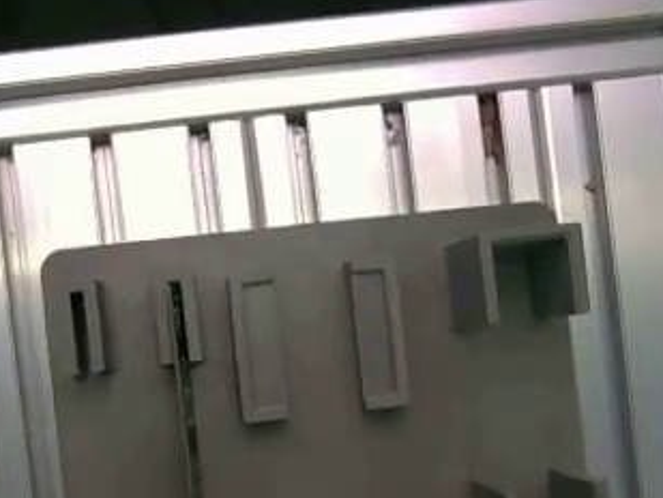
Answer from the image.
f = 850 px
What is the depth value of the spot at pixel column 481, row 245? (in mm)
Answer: Approx. 313 mm
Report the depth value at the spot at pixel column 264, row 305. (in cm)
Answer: Approx. 32.7 cm
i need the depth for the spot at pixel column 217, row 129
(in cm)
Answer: Approx. 35.1 cm
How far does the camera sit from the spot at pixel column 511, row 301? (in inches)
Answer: Approx. 13.9 in
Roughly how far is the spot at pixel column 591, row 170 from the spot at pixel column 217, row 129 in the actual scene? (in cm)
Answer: Approx. 15.7 cm
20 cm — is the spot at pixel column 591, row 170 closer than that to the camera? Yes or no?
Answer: No
